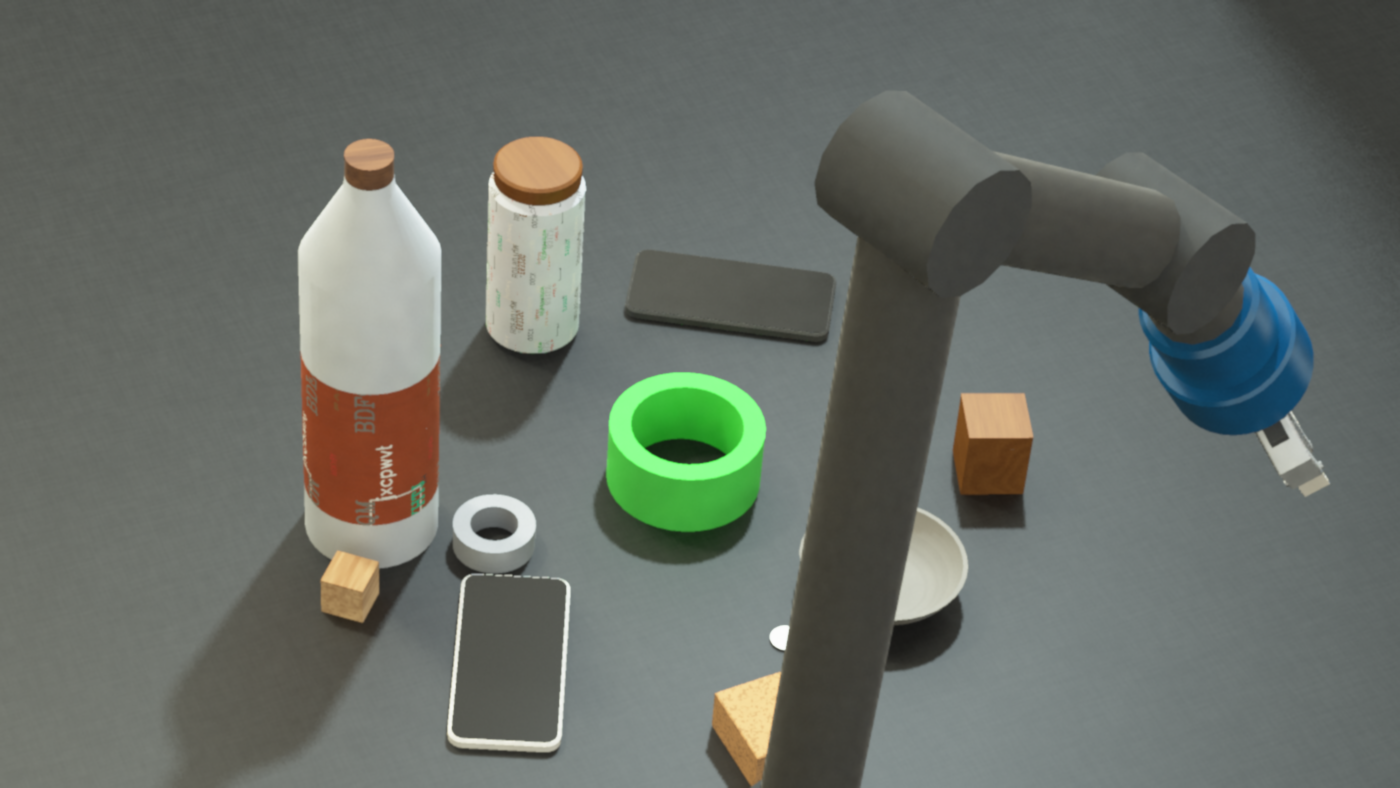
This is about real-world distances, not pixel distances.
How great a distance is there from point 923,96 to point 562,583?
0.611 metres

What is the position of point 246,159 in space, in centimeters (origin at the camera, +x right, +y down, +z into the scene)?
(-33.8, -17.5, 250.2)

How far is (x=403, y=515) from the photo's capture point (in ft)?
7.134

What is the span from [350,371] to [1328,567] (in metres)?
0.674

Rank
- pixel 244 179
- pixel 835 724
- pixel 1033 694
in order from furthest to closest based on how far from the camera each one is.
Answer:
pixel 244 179, pixel 1033 694, pixel 835 724

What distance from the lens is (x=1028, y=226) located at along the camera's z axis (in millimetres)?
1538

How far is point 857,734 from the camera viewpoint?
1695mm

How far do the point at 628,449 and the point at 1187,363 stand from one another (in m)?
0.554

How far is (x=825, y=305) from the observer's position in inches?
94.77

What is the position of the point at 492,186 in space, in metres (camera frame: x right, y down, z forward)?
(-0.141, -0.141, 2.287)

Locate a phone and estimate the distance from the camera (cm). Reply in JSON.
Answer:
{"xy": [731, 295], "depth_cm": 240.9}

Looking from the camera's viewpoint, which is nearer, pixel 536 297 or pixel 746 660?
pixel 746 660

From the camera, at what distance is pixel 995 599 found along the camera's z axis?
2.212 m

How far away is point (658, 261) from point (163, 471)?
40.3 centimetres

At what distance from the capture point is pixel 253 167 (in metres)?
2.496

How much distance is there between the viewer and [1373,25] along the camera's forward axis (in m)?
2.716

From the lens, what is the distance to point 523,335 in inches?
92.25
